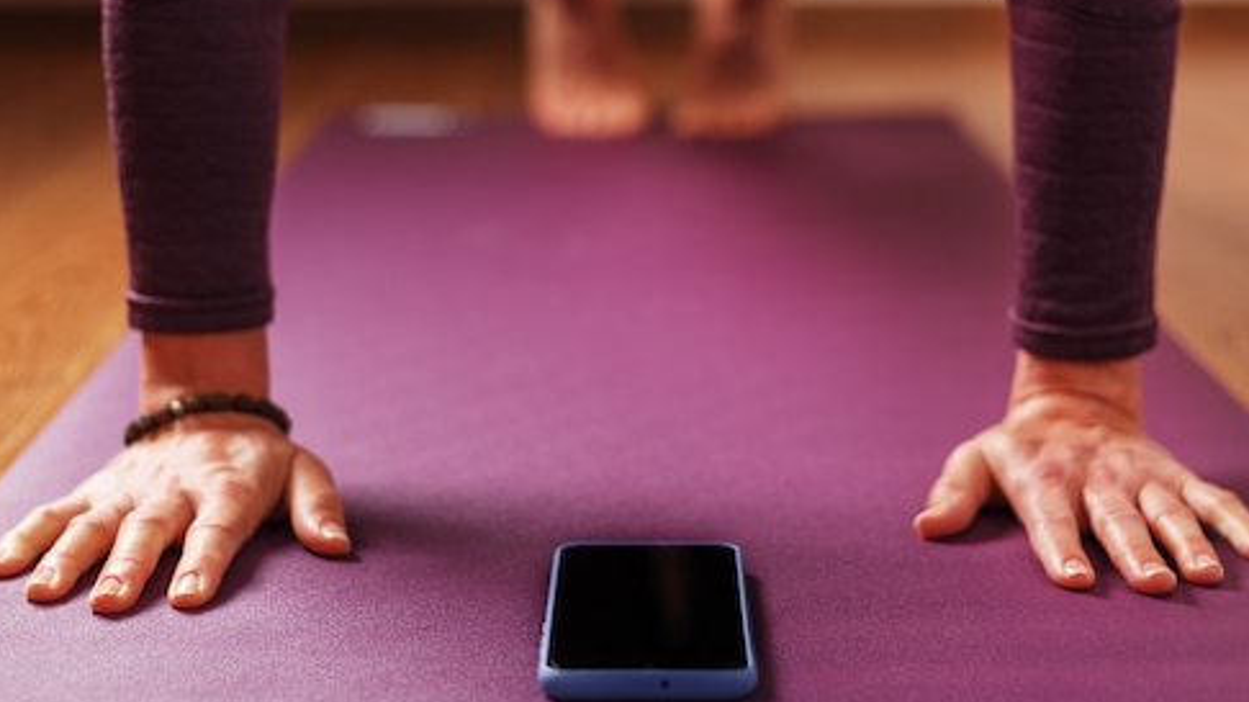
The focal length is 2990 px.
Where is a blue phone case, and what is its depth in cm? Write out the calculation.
Position in the image: (651, 672)
Edge pixels: (543, 633), (751, 636)
Apparent span = √((751 − 543)² + (636 − 633)²) = 208 px
Real span ≈ 7.3 cm
Distance from the camera = focal length × real span ÷ apparent span = 2990 × 7.3 ÷ 208 = 104.9 cm
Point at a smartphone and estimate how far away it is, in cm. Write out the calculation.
Position in the image: (648, 623)
Edge pixels: (543, 623), (751, 623)
Apparent span = 751 − 543 = 208 px
Real span ≈ 7.6 cm
Distance from the camera = focal length × real span ÷ apparent span = 2990 × 7.6 ÷ 208 = 109.2 cm
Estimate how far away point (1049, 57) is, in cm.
120.5
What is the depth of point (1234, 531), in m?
1.19
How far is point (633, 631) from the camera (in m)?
1.08
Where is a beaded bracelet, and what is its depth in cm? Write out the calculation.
Position in the image: (204, 407)
Edge pixels: (129, 423), (289, 415)
Apparent span = √((289 − 129)² + (423 − 415)²) = 160 px
Real span ≈ 6.5 cm
Distance from the camera = focal length × real span ÷ apparent span = 2990 × 6.5 ÷ 160 = 121.5 cm
